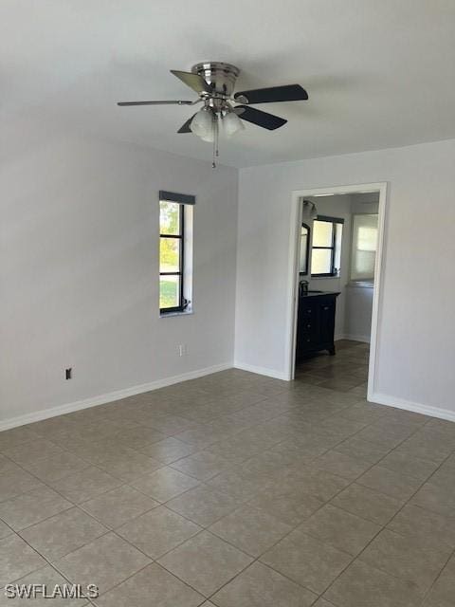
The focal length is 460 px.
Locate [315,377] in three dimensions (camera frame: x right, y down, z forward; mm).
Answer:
(1036, 868, 5387)

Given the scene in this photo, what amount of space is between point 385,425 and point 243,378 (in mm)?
1774

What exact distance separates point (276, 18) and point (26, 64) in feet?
4.70

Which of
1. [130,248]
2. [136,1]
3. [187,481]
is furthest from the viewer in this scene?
[130,248]

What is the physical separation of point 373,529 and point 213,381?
2.84 metres

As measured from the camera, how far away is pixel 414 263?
13.7ft

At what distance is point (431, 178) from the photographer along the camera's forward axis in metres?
4.04

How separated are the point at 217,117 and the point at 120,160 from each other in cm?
183

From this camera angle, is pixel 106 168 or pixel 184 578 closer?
pixel 184 578

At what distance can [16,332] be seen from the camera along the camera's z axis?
3629mm

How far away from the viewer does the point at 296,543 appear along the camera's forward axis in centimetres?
229

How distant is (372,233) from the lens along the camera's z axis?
7.37 meters

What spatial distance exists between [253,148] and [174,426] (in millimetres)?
2657

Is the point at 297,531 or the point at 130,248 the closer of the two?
the point at 297,531

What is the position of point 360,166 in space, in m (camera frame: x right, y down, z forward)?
(1.30, -1.34, 4.46)

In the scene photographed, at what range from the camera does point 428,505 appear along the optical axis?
105 inches

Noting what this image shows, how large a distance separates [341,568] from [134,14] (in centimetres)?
266

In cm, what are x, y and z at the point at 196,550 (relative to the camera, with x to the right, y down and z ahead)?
(-15, 120, 222)

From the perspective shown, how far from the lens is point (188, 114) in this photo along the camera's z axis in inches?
132

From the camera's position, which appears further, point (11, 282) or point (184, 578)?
point (11, 282)

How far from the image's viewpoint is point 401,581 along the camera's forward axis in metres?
2.04

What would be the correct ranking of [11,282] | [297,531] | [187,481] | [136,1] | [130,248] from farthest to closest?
[130,248]
[11,282]
[187,481]
[297,531]
[136,1]

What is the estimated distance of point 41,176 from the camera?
367 cm
